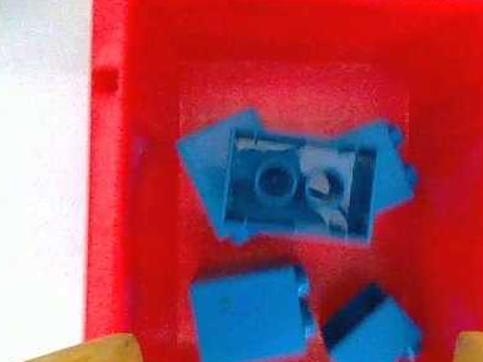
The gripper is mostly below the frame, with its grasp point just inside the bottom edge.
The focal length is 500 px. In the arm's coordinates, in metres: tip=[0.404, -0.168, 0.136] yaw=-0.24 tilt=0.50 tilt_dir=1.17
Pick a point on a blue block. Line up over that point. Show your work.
Blue block: pixel (254, 320)
Spot straight below the gripper: (277, 284)
Error right in the image ≈ -0.008 m
Error up in the image ≈ -0.012 m
Image right, in the arm's axes = (cos(yaw), sin(yaw)) = (cos(-0.24), sin(-0.24)) = (0.971, -0.238)
Image up, in the arm's axes = (-sin(yaw), cos(yaw)) = (0.238, 0.971)
Move = error right × image right + error up × image up = -0.008 × (0.971, -0.238) + (-0.012) × (0.238, 0.971) = (-0.011, -0.010) m
Goal = tip + move = (0.404, -0.168) + (-0.011, -0.010) = (0.393, -0.178) m
Distance to move = √((-0.011)² + (-0.010)²) = 0.015 m
Lined up before the move (within 0.02 m)? 0.015 < 0.02, so yes
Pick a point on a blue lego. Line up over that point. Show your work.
Blue lego: pixel (370, 333)
Spot straight below the gripper: (277, 284)
Error right in the image ≈ 0.033 m
Error up in the image ≈ -0.019 m
Image right, in the arm's axes = (cos(yaw), sin(yaw)) = (cos(-0.24), sin(-0.24)) = (0.971, -0.238)
Image up, in the arm's axes = (-sin(yaw), cos(yaw)) = (0.238, 0.971)
Move = error right × image right + error up × image up = 0.033 × (0.971, -0.238) + (-0.019) × (0.238, 0.971) = (0.028, -0.026) m
Goal = tip + move = (0.404, -0.168) + (0.028, -0.026) = (0.432, -0.194) m
Distance to move = √(0.028² + (-0.026)²) = 0.038 m
Lined up before the move (within 0.02 m)? 0.038 ≥ 0.02, so no
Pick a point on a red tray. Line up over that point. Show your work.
Red tray: pixel (183, 70)
Spot straight below the gripper: (277, 284)
Error right in the image ≈ -0.036 m
Error up in the image ≈ 0.084 m
Image right, in the arm's axes = (cos(yaw), sin(yaw)) = (cos(-0.24), sin(-0.24)) = (0.971, -0.238)
Image up, in the arm's axes = (-sin(yaw), cos(yaw)) = (0.238, 0.971)
Move = error right × image right + error up × image up = -0.036 × (0.971, -0.238) + 0.084 × (0.238, 0.971) = (-0.015, 0.090) m
Goal = tip + move = (0.404, -0.168) + (-0.015, 0.090) = (0.389, -0.078) m
Distance to move = √((-0.015)² + 0.090²) = 0.091 m
Lined up before the move (within 0.02 m)? 0.091 ≥ 0.02, so no
